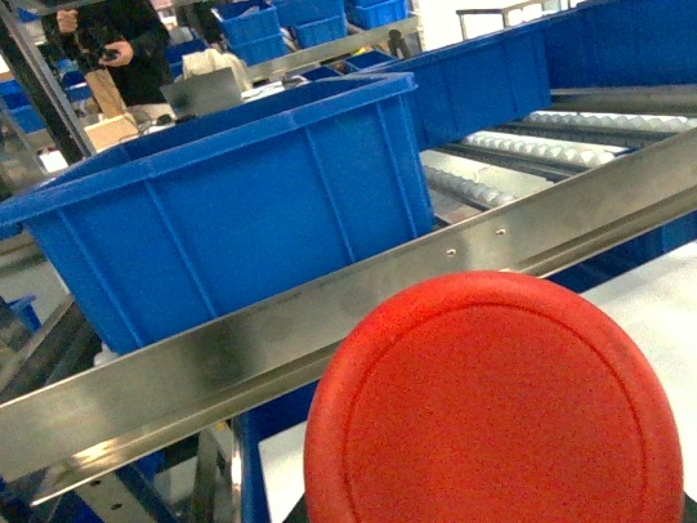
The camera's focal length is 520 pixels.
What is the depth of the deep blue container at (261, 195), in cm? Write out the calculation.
Actual span ~ 32.6 cm
Opposite edges: (59, 275), (414, 136)
Apparent span = sqrt((414 - 59)**2 + (275 - 136)**2) = 381 px
Depth = focal length * actual span / apparent span = 520 * 32.6 / 381 = 44.5 cm
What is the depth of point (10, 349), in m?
0.541
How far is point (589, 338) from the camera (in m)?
0.067
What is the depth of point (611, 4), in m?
0.916
